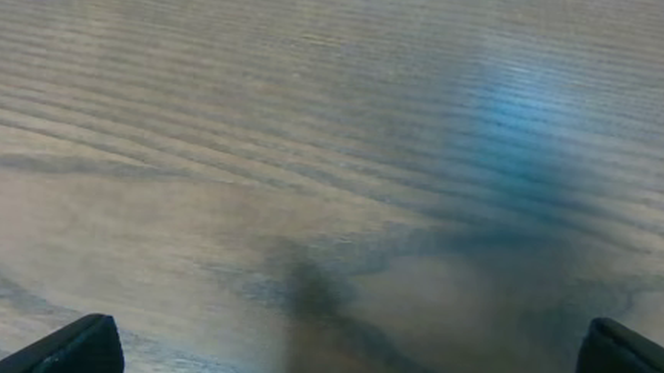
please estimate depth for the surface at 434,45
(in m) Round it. ~0.23 m
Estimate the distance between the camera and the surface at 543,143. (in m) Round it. ~0.20 m
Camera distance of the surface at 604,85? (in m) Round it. ~0.21 m
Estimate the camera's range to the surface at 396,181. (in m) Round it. ~0.20 m
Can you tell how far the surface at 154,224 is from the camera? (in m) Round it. ~0.20 m
